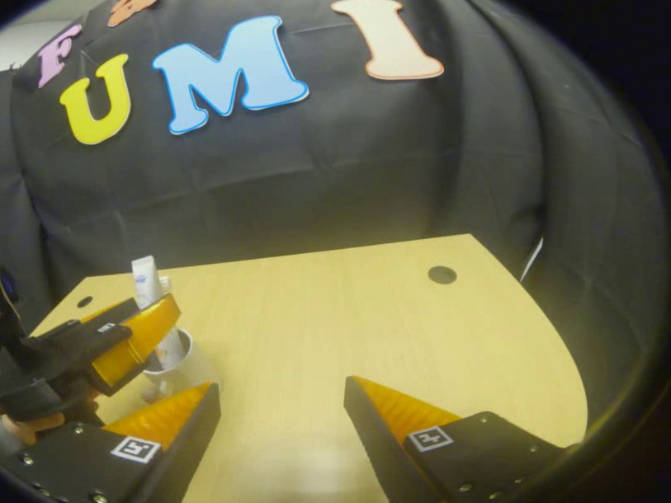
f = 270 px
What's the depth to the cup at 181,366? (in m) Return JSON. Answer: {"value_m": 0.210}
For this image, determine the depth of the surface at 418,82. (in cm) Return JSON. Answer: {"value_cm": 44.1}
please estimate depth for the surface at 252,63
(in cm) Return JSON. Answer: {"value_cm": 43.5}
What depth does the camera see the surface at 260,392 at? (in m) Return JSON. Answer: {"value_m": 0.275}
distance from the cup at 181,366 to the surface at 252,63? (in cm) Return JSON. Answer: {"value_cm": 66.0}
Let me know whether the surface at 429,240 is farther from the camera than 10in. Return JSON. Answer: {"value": true}
